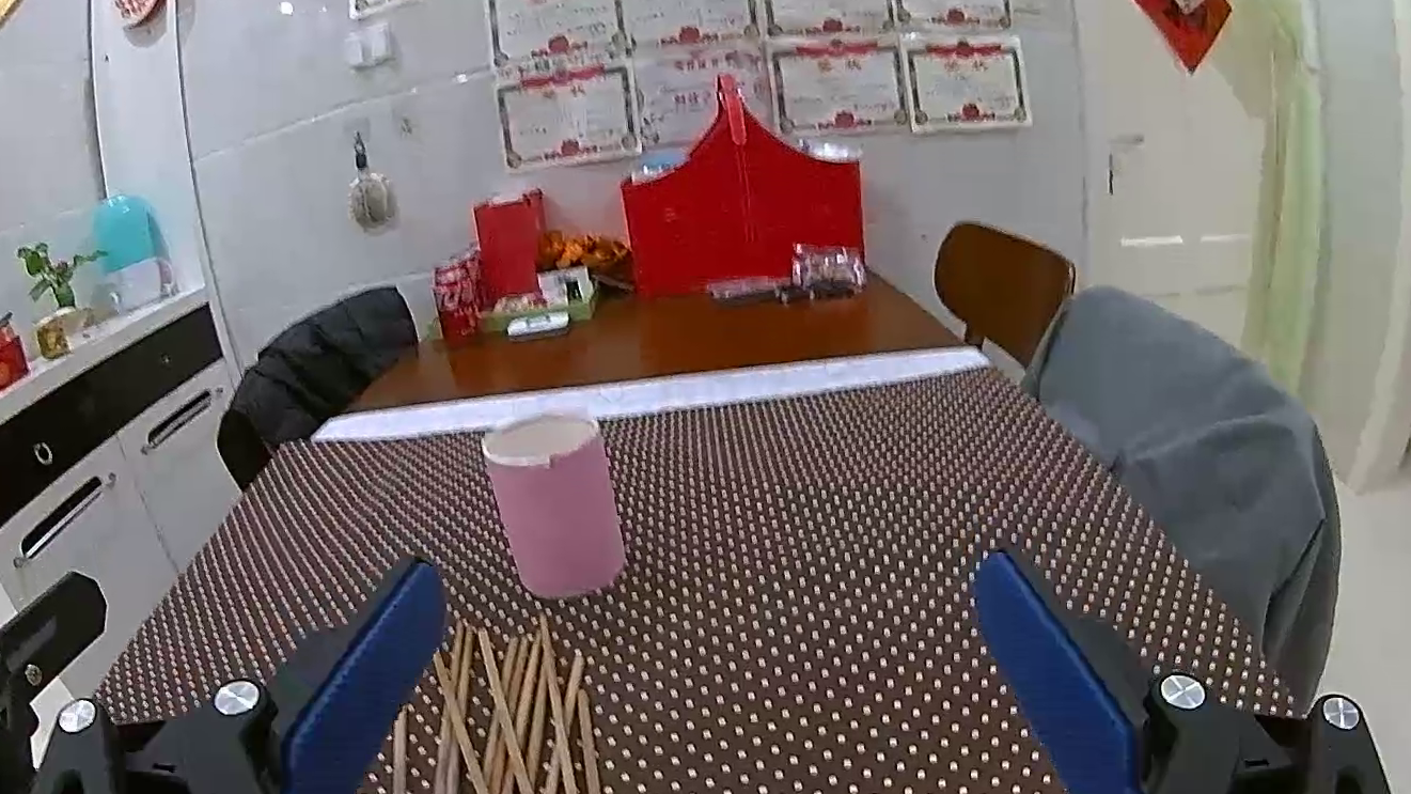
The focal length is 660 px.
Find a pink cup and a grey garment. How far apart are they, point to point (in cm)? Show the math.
Pink cup: pixel (549, 470), depth ≈ 39.4 cm
Grey garment: pixel (1226, 461), depth ≈ 41.8 cm
Difference across the image ≈ 52.5 cm
Depth difference = 41.8 - 39.4 = 2.4 cm
Straight-line distance = sqrt(difference across the image^2 + depth difference^2) = sqrt(52.5^2 + 2.4^2) = 52.6 cm
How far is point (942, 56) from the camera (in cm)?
119.1
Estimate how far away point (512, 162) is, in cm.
124.2
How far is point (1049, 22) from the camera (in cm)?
116.0
